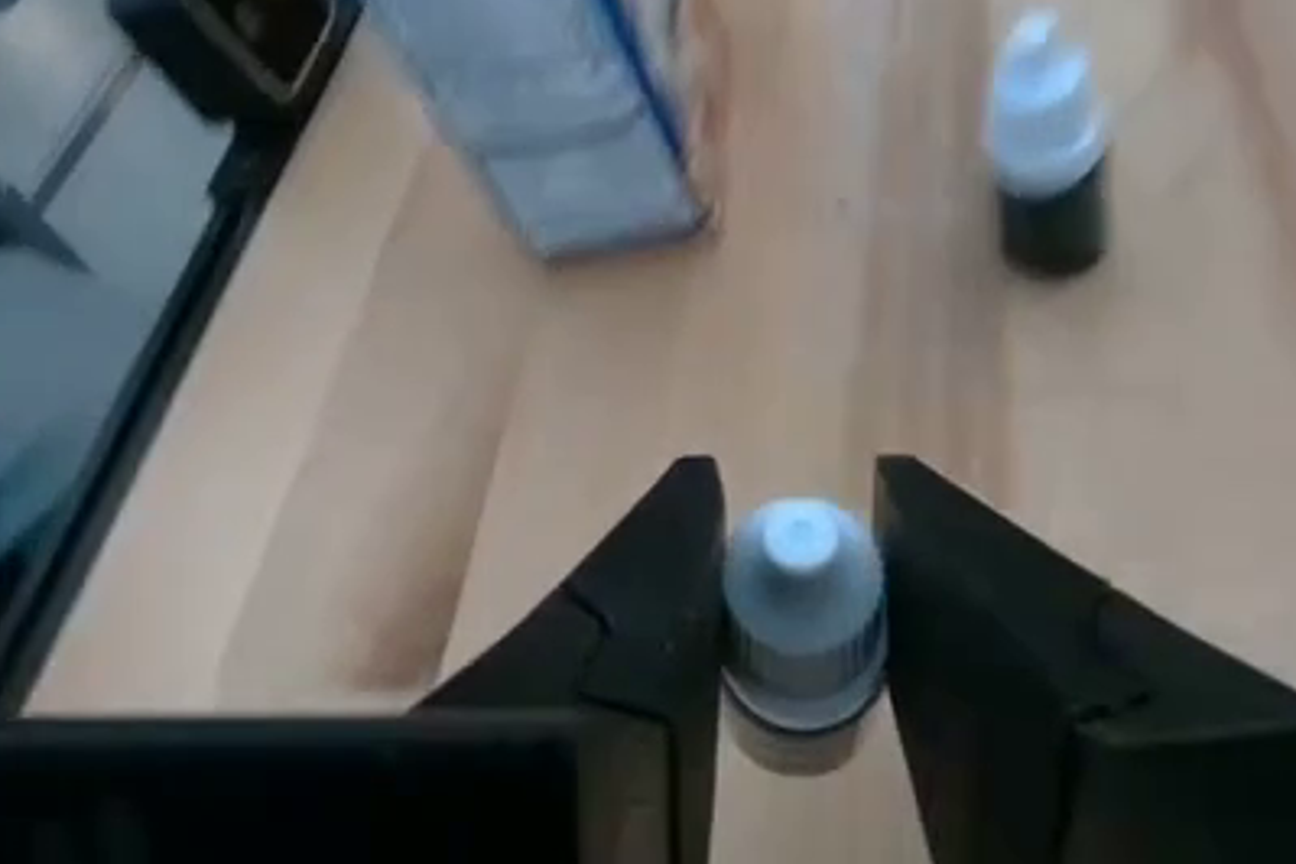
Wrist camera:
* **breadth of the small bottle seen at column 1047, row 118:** 1.9 centimetres.
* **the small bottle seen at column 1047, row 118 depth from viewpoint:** 15.8 centimetres.
